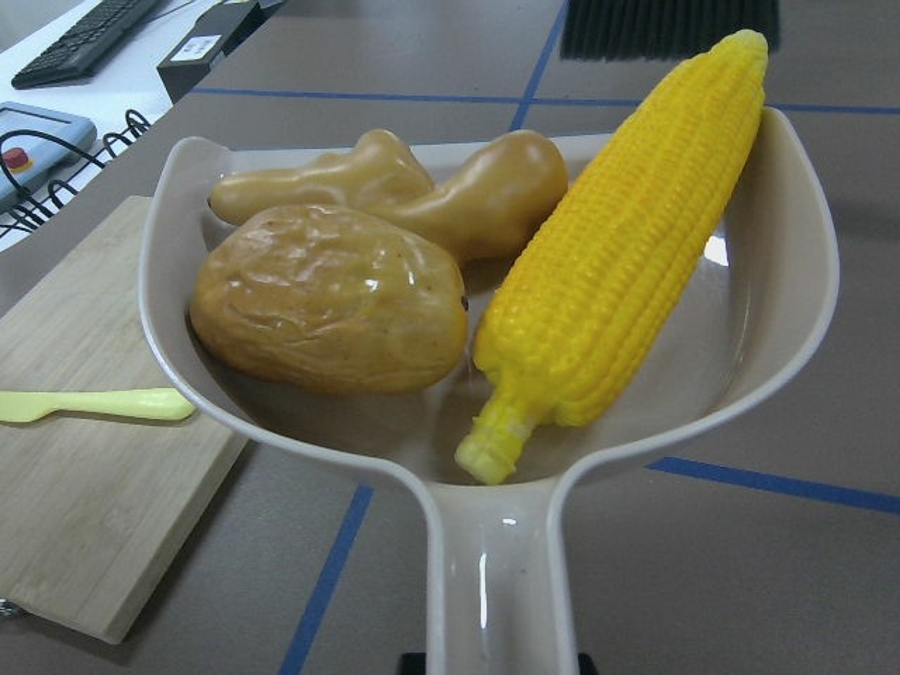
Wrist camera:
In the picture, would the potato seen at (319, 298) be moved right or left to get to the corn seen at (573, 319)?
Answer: right
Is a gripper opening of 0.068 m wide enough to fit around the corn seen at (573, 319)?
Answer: yes
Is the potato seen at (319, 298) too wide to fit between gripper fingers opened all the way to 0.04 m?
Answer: yes
